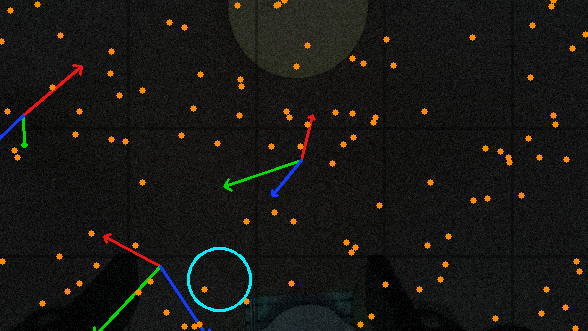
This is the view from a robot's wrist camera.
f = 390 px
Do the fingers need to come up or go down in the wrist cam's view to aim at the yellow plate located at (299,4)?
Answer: Up.
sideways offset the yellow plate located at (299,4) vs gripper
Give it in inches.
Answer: Right by 1.5 inches.
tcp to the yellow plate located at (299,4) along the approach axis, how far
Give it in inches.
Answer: 14.9 inches.
